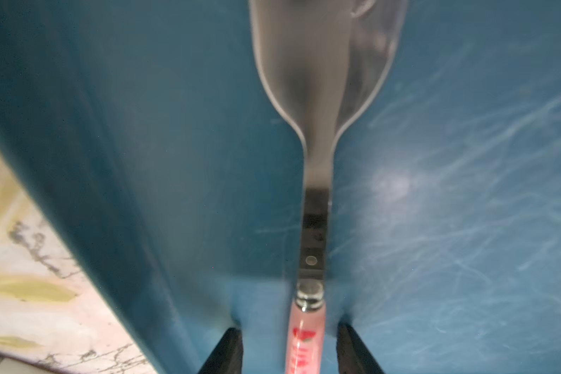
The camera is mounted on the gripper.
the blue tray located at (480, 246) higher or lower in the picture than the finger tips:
Higher
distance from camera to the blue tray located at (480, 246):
6.8 cm
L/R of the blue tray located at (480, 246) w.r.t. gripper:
Right
